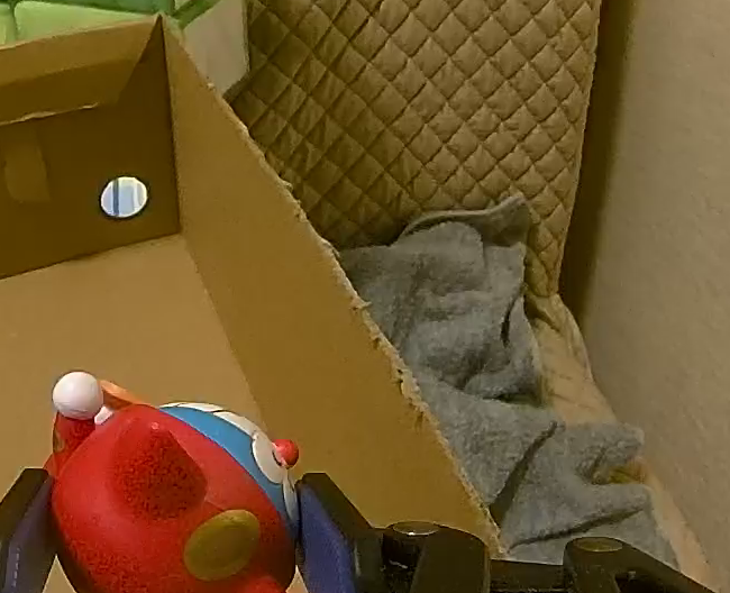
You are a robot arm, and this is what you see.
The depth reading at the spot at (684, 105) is 0.774 m.
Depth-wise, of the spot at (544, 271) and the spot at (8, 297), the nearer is the spot at (8, 297).
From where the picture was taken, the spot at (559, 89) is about 0.789 m away.
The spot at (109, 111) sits 0.381 m from the camera.
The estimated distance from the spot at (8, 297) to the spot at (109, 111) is 0.109 m.
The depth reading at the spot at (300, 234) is 0.247 m.
